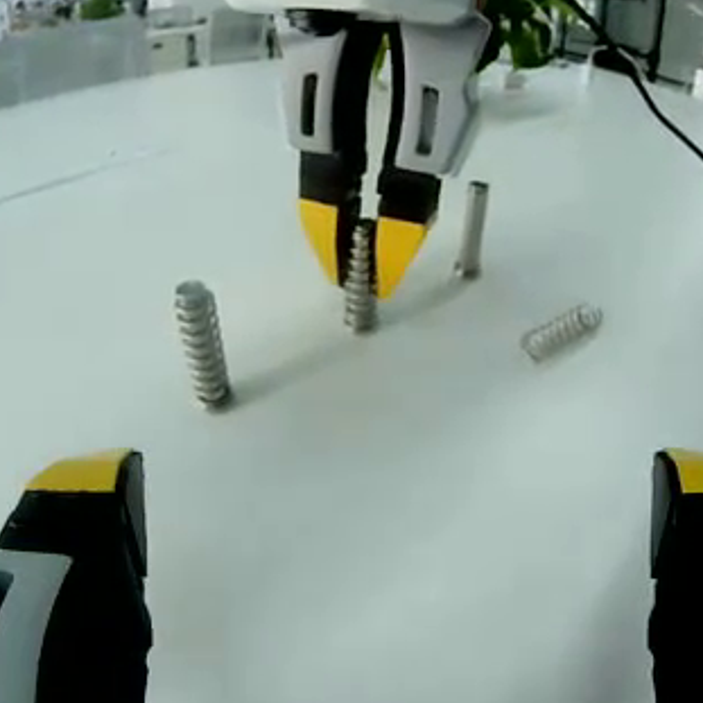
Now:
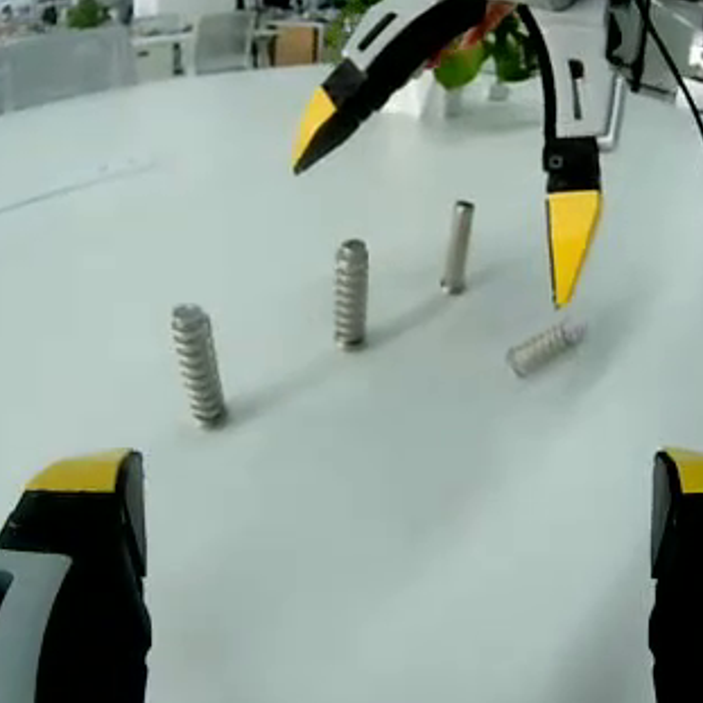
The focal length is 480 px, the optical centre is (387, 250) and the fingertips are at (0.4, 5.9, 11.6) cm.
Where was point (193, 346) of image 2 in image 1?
[196, 325]
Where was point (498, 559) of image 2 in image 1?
[506, 552]
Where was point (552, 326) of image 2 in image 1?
[569, 310]
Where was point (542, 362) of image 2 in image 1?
[558, 346]
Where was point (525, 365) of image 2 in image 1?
[540, 349]
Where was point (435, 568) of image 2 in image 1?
[441, 560]
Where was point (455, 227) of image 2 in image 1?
[470, 208]
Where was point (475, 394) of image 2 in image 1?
[485, 380]
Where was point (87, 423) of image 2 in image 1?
[89, 406]
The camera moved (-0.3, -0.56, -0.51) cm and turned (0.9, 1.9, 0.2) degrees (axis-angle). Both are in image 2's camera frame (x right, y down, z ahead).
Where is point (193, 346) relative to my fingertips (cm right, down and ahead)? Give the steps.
Match in image 1: (196, 325)
Lens distortion: too large to triangulate
Depth ≈ 16.7 cm
Right of the camera ≈ -7.3 cm
Down from the camera ≈ 3.6 cm
Offset = (right, down, depth) - fingertips = (-7.3, 3.6, 16.7) - (0.4, 5.9, 11.6) = (-7.7, -2.3, 5.1) cm
Between the fingers? no
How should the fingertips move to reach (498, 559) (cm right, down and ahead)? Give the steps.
Match in image 1: (506, 552)
Lens distortion: too large to triangulate
Depth ≈ 14.3 cm
Right of the camera ≈ 4.0 cm
Down from the camera ≈ 11.1 cm
Offset = (right, down, depth) - fingertips = (4.0, 11.1, 14.3) - (0.4, 5.9, 11.6) = (3.6, 5.2, 2.7) cm
Between the fingers? no
